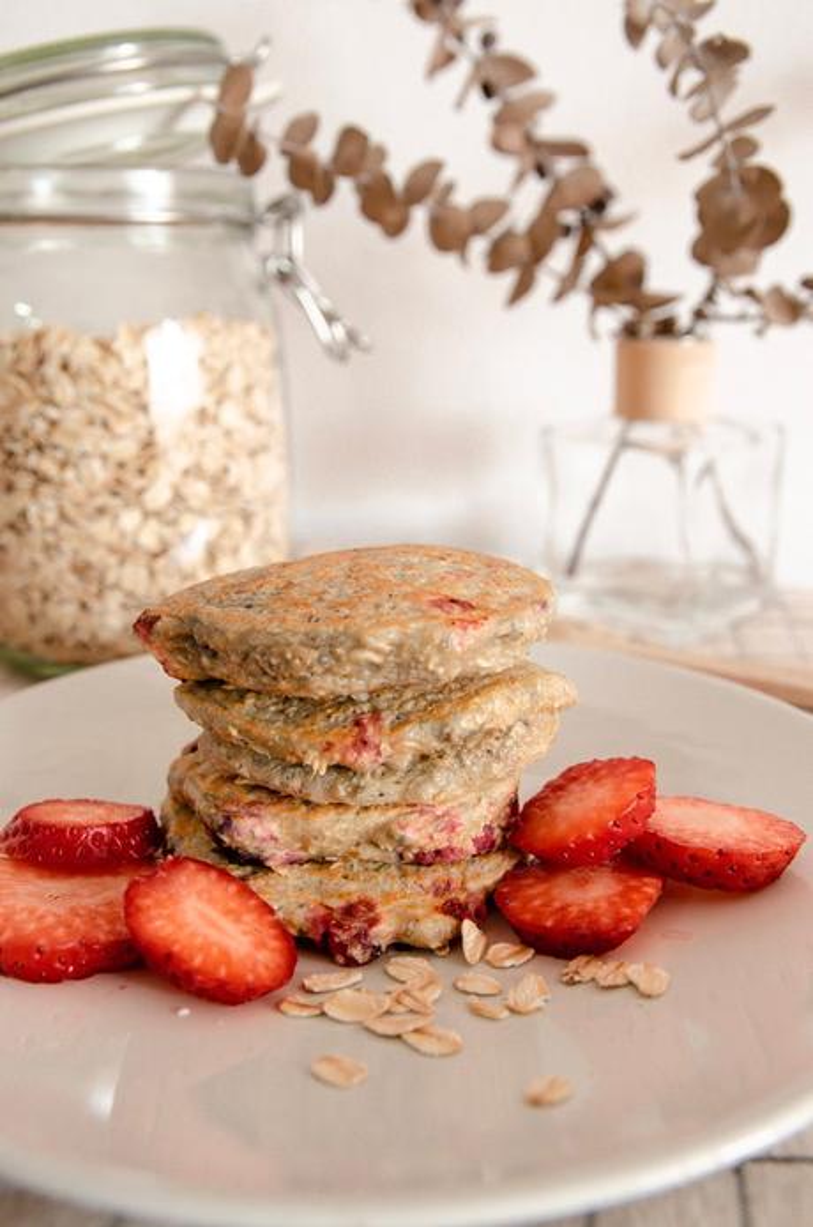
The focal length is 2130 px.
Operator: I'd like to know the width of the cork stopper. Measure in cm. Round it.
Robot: 3cm
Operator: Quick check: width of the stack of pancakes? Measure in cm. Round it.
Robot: 8cm
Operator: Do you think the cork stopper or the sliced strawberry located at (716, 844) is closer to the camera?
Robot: the sliced strawberry
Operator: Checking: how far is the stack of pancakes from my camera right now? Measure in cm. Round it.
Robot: 43cm
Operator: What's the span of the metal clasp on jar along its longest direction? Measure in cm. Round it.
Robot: 5cm
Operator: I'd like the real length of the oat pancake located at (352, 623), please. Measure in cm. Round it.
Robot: 8cm
